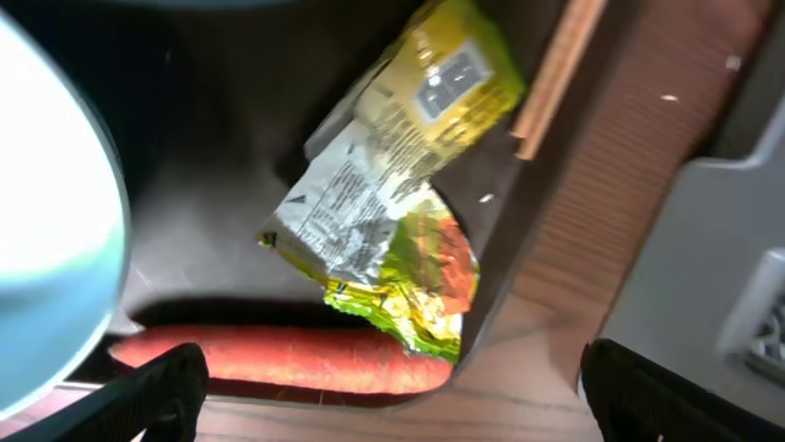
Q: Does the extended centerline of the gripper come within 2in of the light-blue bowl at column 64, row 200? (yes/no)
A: no
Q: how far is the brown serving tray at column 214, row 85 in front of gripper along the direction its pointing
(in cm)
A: 7.2cm
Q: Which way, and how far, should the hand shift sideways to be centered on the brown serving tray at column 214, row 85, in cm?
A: 6.2cm to the left
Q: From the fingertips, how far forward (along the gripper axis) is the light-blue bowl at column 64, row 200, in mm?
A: 49mm
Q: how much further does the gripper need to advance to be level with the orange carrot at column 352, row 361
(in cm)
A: 4.9cm
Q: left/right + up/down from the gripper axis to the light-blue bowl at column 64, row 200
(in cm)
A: 10.9cm to the left, 2.1cm up
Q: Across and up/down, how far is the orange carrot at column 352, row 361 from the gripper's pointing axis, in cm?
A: 1.7cm to the left, 5.0cm down
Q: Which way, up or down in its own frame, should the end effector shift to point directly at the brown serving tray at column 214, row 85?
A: up
